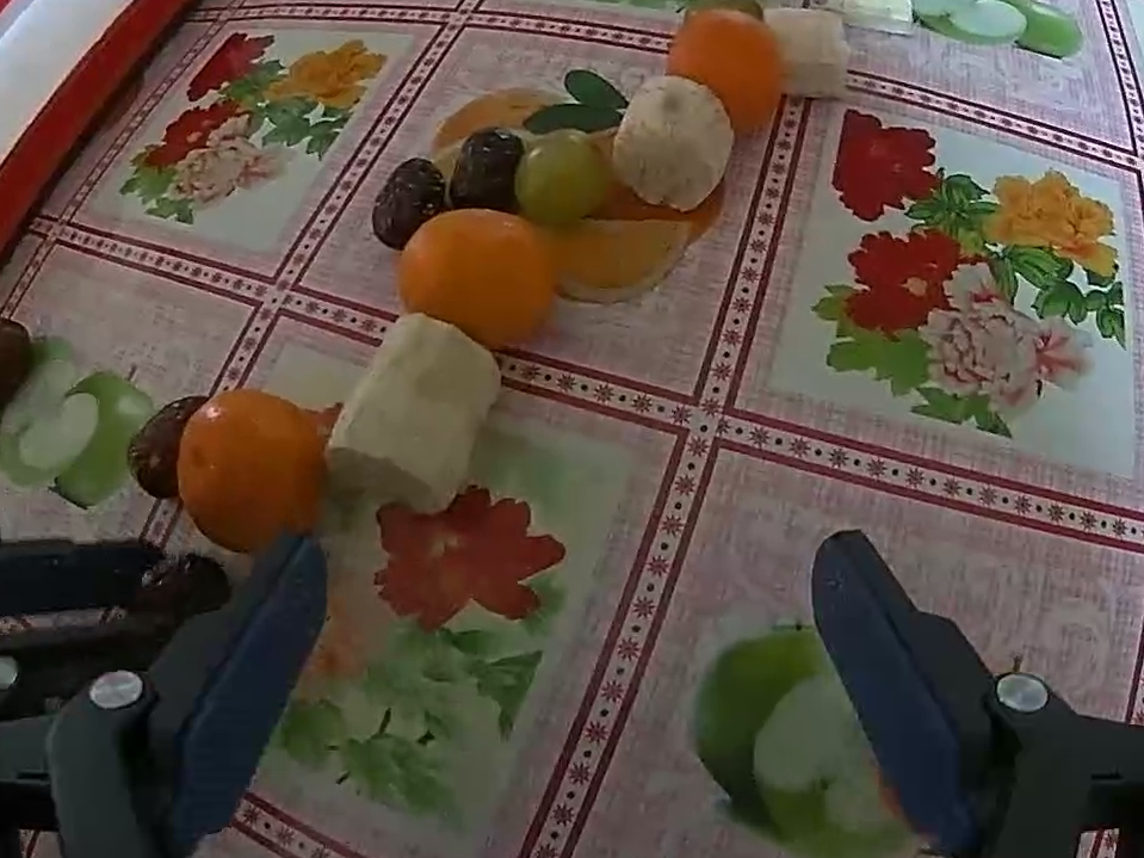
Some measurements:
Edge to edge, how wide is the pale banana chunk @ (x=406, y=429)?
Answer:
0.028 meters
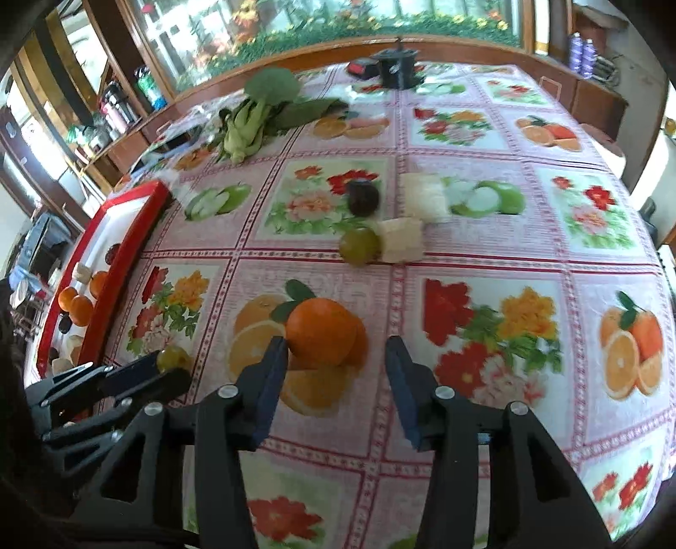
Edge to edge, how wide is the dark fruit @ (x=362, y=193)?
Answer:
0.022 meters
